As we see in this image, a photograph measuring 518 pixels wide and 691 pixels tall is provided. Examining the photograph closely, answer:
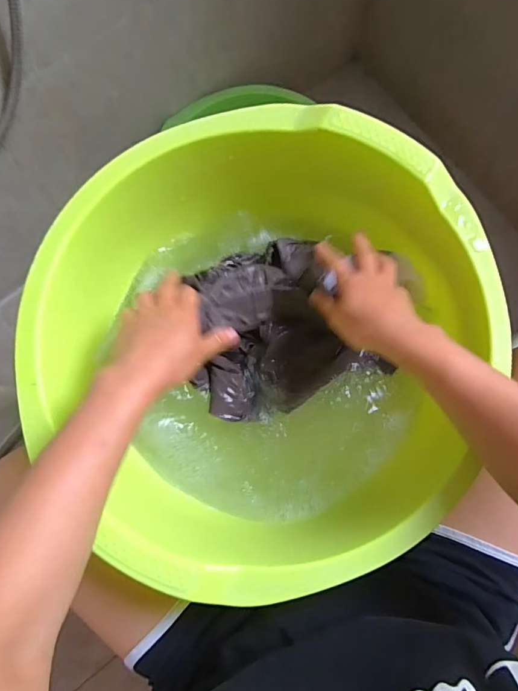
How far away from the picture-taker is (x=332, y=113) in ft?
1.328

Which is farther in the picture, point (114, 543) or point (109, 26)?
point (109, 26)

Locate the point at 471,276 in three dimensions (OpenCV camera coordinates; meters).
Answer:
(0.205, -0.065, 0.388)

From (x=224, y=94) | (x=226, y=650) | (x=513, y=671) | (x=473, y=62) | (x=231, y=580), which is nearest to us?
(x=513, y=671)

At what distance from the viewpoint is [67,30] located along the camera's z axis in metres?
0.593

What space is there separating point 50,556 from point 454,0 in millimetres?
974

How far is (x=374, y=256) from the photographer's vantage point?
42.1 centimetres

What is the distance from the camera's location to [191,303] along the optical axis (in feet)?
1.353

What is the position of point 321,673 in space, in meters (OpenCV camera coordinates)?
(0.043, 0.230, 0.265)

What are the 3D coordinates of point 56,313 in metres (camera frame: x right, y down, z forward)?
(-0.193, -0.028, 0.402)

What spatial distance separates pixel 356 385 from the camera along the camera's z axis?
0.475 metres

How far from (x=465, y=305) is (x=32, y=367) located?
1.356ft

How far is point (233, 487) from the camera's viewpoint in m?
0.443

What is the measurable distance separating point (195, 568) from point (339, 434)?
8.50 inches

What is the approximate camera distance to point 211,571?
1.031ft

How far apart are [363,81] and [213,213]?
0.729 m

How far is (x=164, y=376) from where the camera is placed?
349mm

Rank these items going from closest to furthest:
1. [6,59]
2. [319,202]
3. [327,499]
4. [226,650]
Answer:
[226,650] → [327,499] → [319,202] → [6,59]

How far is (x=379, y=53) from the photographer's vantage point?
0.906m

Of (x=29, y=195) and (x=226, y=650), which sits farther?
(x=29, y=195)

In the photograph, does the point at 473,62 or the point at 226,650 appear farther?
the point at 473,62

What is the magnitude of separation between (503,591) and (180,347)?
1.380 ft

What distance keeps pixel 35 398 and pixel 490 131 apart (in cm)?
90.4
